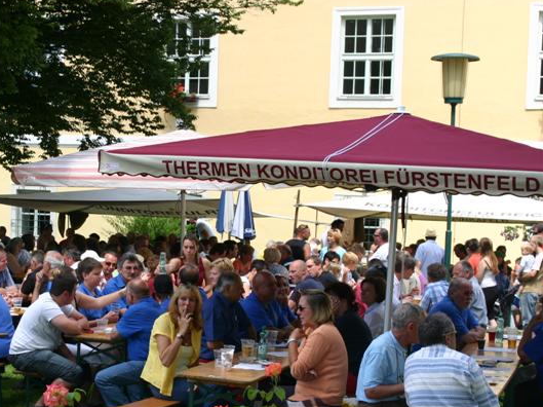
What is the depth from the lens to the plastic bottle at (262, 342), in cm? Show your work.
Edges: (263, 328), (262, 360)
Actual size across the view ≈ 25.3 cm
Size in pixels = √((263 - 262)² + (360 - 328)²) = 32 px
Focal length ≈ 1080 px
Distance = focal length · actual size / size in pixels = 1080 · 25.3 / 32 = 853.9 cm
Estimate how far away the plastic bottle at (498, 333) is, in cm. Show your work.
Edges: (496, 319), (502, 346)
Actual size across the view ≈ 28.2 cm
Size in pixels = √((502 - 496)² + (346 - 319)²) = 28 px
Distance = focal length · actual size / size in pixels = 1080 · 28.2 / 28 = 1087.7 cm
